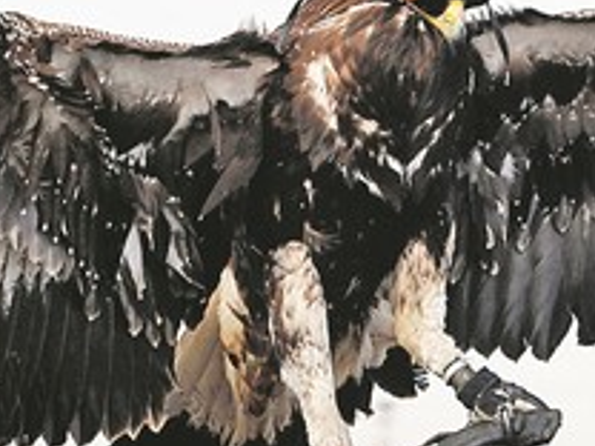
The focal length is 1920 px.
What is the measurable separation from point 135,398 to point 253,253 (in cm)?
40

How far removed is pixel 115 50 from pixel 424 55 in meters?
0.49

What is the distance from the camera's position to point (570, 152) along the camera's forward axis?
3551 millimetres

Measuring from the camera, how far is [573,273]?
364 cm

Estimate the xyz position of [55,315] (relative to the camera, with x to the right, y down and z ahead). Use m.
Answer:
(-0.42, 0.16, 3.35)

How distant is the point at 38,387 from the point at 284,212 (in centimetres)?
56

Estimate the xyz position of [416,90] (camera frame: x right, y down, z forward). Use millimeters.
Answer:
(190, -213, 3076)

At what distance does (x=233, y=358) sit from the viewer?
3.34 m

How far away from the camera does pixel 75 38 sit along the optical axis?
3060 mm

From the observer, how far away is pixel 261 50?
3126 millimetres

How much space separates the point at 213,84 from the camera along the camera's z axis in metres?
3.11

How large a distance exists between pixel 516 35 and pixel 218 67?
57cm

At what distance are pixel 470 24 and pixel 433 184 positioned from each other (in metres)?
0.29

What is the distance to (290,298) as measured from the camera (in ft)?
10.3

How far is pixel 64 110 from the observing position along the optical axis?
3.14 m

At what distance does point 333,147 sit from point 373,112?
0.28ft

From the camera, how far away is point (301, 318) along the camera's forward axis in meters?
3.13

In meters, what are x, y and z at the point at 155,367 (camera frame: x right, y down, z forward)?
(-0.25, 0.25, 3.39)
